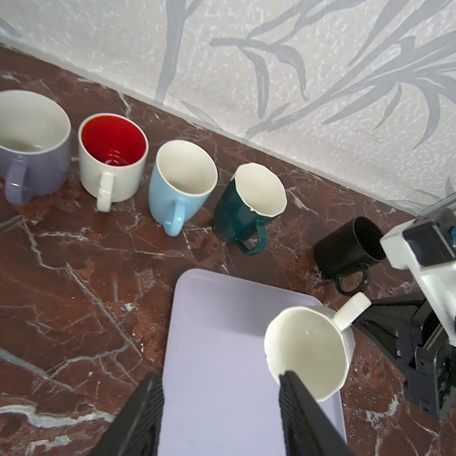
**Report the distance the black mug at (347, 248) lies ahead of the fingertips along the gripper's heading. (Unit: m) No need to be exact.**
About 0.34 metres, forward only.

**Tell me the along-axis distance from the gripper's tips to the purple mug at (25, 140). (Unit: m) No need to be exact.**
About 0.31 metres along the axis.

**How far up or down in the gripper frame must the TCP shift to be aligned with the purple mug at (25, 140), in m? No need to be exact.**
0.03 metres up relative to the gripper axis.

**Must the jaws be moved left so they line up with the black mug at (347, 248)? Return a boolean.**
false

